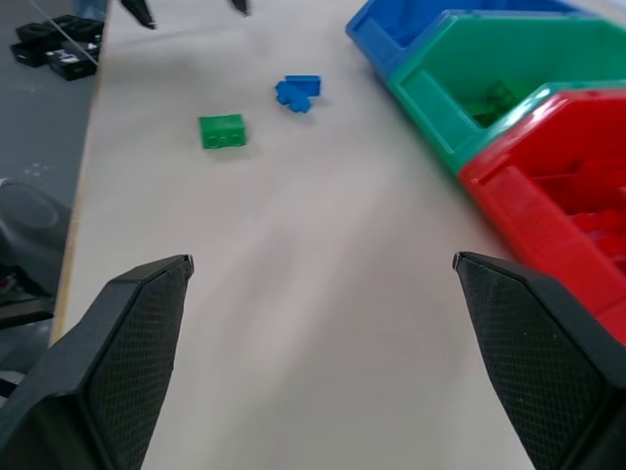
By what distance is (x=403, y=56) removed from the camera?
0.302m

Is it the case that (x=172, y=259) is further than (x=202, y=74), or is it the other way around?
(x=202, y=74)

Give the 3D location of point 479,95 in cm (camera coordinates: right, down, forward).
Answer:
(14.3, -11.4, 32.0)

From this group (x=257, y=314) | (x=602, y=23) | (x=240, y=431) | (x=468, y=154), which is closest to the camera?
(x=240, y=431)

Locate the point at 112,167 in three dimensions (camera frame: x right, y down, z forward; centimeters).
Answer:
(-12.8, -4.2, 25.3)

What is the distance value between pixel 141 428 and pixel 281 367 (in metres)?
0.104

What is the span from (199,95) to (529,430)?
0.325 metres

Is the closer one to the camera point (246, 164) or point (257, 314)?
point (257, 314)

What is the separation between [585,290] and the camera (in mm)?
167

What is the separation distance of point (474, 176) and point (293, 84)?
0.587ft

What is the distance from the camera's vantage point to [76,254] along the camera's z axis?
0.669 ft

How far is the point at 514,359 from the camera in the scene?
0.076 meters

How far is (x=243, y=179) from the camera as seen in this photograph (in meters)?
0.255

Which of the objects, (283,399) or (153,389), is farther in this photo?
(283,399)

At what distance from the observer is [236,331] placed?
0.586ft

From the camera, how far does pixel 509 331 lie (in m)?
0.078

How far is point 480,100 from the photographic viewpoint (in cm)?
32.1

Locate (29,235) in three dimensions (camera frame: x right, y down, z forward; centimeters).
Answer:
(-29.4, 0.3, 40.4)

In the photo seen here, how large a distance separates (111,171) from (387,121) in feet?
0.688

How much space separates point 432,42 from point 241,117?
0.151 meters

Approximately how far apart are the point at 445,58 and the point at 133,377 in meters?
0.306

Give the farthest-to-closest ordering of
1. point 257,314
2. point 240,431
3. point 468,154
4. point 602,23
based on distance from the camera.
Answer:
point 602,23 → point 468,154 → point 257,314 → point 240,431

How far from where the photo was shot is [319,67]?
379mm
